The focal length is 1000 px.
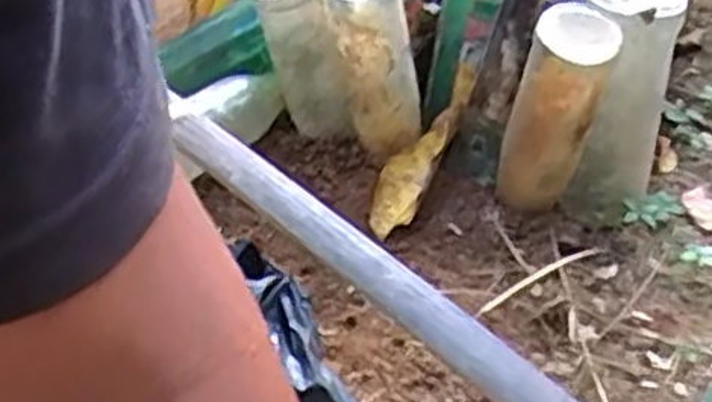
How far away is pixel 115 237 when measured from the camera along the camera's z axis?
0.748 ft

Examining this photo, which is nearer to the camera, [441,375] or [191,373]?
[191,373]

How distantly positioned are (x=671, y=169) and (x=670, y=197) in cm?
5.2

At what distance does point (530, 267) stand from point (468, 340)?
0.206 metres

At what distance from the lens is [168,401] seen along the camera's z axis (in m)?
0.251

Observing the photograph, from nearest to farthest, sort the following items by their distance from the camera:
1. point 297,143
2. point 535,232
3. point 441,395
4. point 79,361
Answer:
point 79,361 → point 441,395 → point 535,232 → point 297,143

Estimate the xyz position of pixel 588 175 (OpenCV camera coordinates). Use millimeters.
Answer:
(191, -21, 821)

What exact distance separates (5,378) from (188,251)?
0.053 m

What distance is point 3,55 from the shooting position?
19.7 cm

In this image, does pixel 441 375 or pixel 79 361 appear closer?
pixel 79 361

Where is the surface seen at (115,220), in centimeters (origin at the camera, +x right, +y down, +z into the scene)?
(-5.5, 0.5, 22.8)

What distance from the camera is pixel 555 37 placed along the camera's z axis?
0.682m

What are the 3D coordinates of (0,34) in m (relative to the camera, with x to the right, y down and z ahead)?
(-0.070, -0.033, 0.196)

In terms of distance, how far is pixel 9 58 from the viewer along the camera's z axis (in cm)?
19.9

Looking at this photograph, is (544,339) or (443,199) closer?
(544,339)

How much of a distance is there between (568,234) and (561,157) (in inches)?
3.54

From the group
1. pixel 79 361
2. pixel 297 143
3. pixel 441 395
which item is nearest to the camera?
pixel 79 361

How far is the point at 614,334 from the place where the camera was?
701 mm

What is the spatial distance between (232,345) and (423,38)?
2.212ft

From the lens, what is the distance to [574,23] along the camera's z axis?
68.9cm

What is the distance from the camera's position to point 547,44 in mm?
682

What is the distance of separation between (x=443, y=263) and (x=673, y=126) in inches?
11.91

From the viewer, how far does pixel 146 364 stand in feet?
0.802
